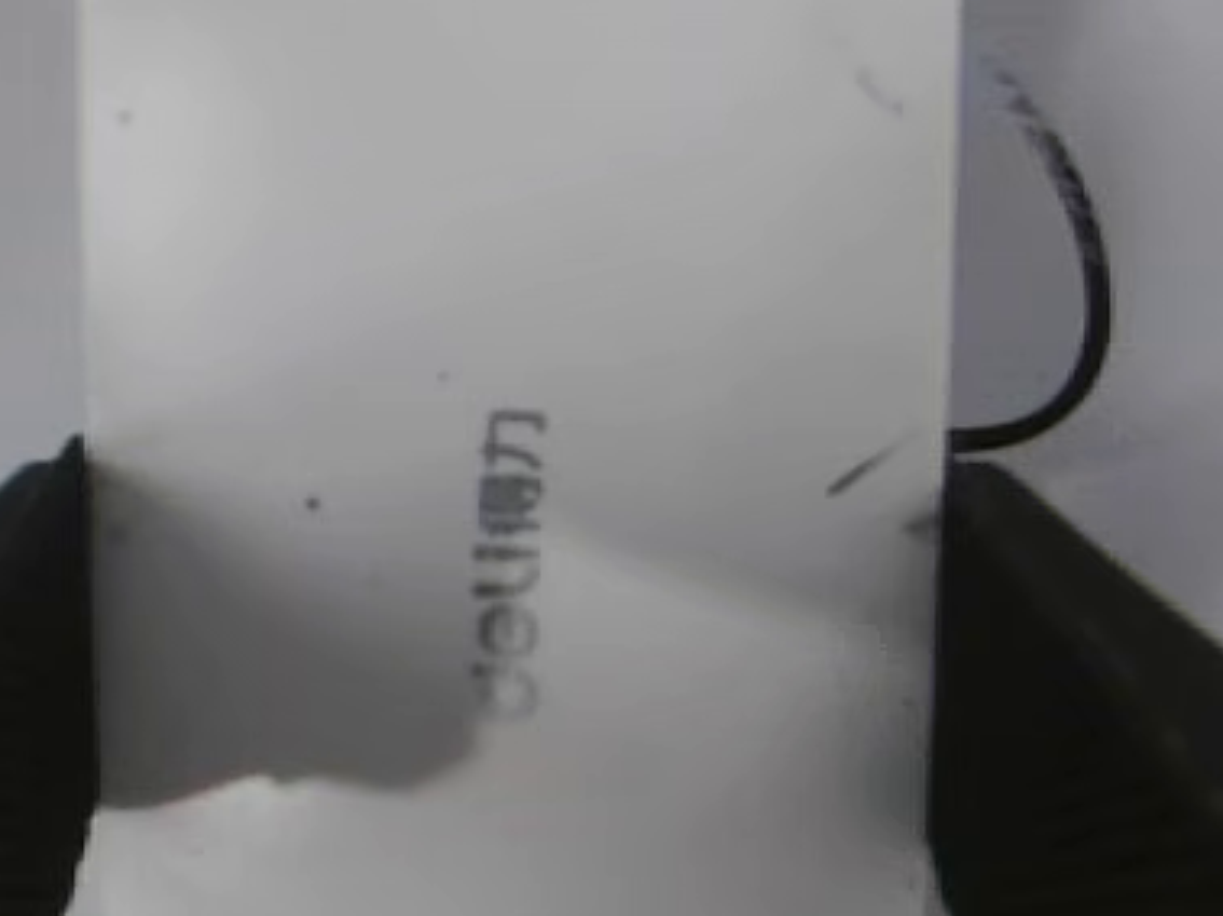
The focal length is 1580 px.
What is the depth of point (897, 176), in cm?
11.1
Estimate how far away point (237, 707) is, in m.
0.113
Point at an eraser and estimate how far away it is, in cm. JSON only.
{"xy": [516, 98], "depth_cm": 11.1}
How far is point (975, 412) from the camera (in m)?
0.149
